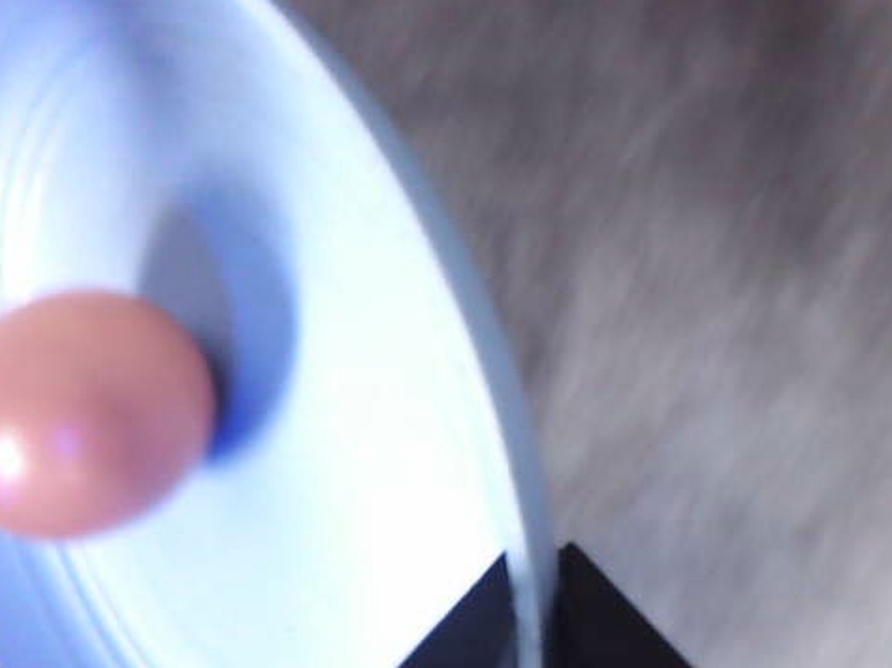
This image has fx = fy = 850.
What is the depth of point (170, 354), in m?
0.161
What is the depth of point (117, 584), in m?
0.203
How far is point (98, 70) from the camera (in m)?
0.154
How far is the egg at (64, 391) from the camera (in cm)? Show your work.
Real span ≈ 4.4 cm
Edge pixels: (28, 306), (120, 522)
Span in the image = √((120 - 28)² + (522 - 306)²) = 235 px
Distance from the camera = focal length · real span / span in the image = 850 · 4.4 / 235 = 15.9 cm
